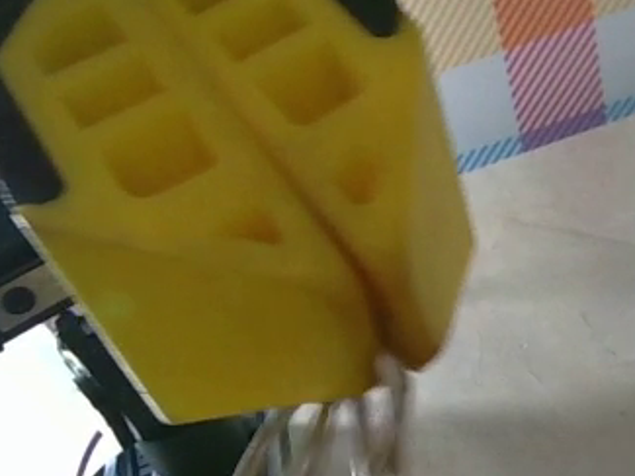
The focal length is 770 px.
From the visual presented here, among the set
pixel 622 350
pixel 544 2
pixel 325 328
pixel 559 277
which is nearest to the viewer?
pixel 325 328

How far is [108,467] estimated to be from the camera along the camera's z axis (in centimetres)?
53.7

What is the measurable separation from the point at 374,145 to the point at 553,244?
521 millimetres

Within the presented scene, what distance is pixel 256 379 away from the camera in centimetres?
8.1

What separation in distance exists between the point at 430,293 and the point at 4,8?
68 millimetres

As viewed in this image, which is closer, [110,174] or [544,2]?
[110,174]

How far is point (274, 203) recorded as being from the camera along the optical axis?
0.08m

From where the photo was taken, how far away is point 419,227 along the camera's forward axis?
0.247 feet

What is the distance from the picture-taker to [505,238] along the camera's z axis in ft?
1.96

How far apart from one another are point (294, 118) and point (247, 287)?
0.02 meters

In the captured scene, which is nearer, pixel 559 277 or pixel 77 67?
pixel 77 67

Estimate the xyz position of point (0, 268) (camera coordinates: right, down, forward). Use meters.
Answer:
(-0.056, 0.006, 0.141)

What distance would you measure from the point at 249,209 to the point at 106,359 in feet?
1.15

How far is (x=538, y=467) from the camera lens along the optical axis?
16.35 inches

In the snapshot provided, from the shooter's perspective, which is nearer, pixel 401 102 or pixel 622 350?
pixel 401 102

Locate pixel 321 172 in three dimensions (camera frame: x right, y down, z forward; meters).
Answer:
(0.001, -0.006, 0.078)

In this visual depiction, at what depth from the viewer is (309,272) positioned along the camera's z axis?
0.233 feet

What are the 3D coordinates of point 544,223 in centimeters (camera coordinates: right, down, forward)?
(17.9, -1.2, 59.6)

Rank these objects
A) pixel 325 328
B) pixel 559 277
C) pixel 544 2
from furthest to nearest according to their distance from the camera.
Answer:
pixel 544 2 → pixel 559 277 → pixel 325 328

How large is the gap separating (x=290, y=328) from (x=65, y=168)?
0.097ft

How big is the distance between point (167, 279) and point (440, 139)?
0.111 ft

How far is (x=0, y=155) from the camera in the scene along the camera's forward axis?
0.09 metres

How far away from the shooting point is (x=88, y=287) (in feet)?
0.27
